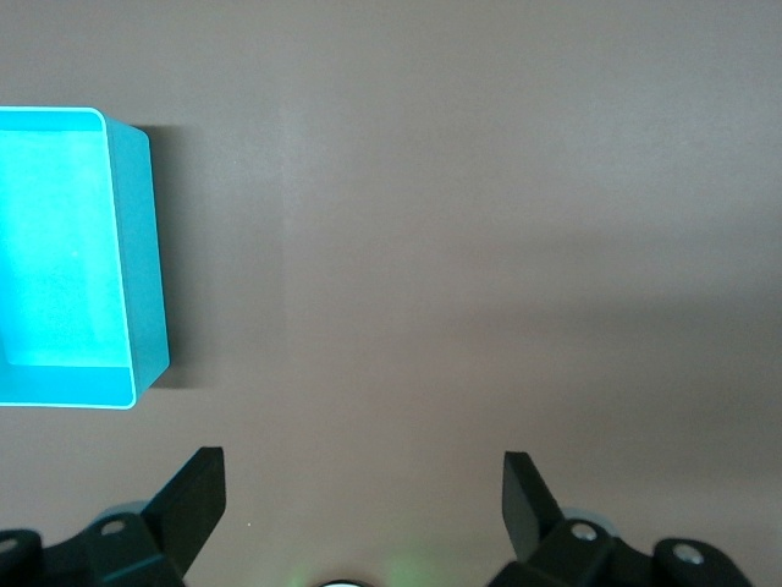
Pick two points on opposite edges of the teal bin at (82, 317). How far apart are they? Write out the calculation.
Real span ≈ 32.6 cm
Edges: (84, 108), (84, 406)
Apparent span = 406 - 108 = 298 px
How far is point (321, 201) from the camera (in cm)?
57.6
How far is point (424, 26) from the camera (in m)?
0.532
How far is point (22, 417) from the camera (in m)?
0.646
